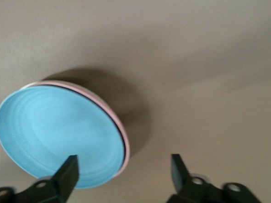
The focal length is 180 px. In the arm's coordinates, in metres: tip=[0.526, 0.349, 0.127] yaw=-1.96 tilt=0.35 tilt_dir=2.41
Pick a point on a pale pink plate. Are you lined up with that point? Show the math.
Pale pink plate: at (126, 148)
Spot straight below the gripper: (139, 96)
Gap right in the image ≈ -0.013 m
Gap up in the image ≈ -0.056 m
Image right, in the arm's axes = (cos(yaw), sin(yaw)) = (cos(-1.96), sin(-1.96)) = (-0.379, -0.925)
Image up, in the arm's axes = (-sin(yaw), cos(yaw)) = (0.925, -0.379)
Move = gap right × image right + gap up × image up = -0.013 × (-0.379, -0.925) + (-0.056) × (0.925, -0.379) = (-0.047, 0.033) m
Target = tip + move = (0.526, 0.349) + (-0.047, 0.033) = (0.479, 0.382) m
Distance to move = √((-0.047)² + 0.033²) = 0.057 m
Lined up (within 0.02 m)? 0.057 ≥ 0.02, so no
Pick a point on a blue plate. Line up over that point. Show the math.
Blue plate: at (59, 134)
Spot straight below the gripper: (139, 96)
Gap right in the image ≈ -0.136 m
Gap up in the image ≈ -0.068 m
Image right, in the arm's axes = (cos(yaw), sin(yaw)) = (cos(-1.96), sin(-1.96)) = (-0.379, -0.925)
Image up, in the arm's axes = (-sin(yaw), cos(yaw)) = (0.925, -0.379)
Move = gap right × image right + gap up × image up = -0.136 × (-0.379, -0.925) + (-0.068) × (0.925, -0.379) = (-0.011, 0.152) m
Target = tip + move = (0.526, 0.349) + (-0.011, 0.152) = (0.515, 0.501) m
Distance to move = √((-0.011)² + 0.152²) = 0.152 m
Lined up before moving (within 0.02 m)? 0.152 ≥ 0.02, so no
